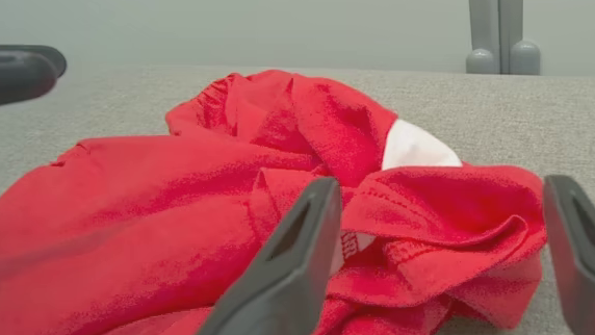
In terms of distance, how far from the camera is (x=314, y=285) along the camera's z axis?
0.292ft

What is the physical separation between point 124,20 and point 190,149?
695 mm

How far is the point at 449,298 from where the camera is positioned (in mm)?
156

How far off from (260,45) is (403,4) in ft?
0.756

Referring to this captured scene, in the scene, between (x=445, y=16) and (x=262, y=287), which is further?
(x=445, y=16)

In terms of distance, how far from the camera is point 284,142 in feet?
0.704

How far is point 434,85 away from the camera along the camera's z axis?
0.339m

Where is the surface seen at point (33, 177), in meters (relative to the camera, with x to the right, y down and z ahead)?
(-0.116, 0.004, 0.264)

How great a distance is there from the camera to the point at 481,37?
619 mm

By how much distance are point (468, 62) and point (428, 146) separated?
510 millimetres

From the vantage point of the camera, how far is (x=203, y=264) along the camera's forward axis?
0.184m

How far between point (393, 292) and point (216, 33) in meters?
0.704

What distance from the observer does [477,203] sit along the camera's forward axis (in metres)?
0.150

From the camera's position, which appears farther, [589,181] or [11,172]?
[11,172]

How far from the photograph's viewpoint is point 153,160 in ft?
0.770

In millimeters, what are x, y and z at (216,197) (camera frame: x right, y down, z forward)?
(-29, 11, 207)

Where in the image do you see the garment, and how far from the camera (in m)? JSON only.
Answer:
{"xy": [122, 236], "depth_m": 0.203}

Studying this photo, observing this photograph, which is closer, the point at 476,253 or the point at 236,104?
the point at 476,253
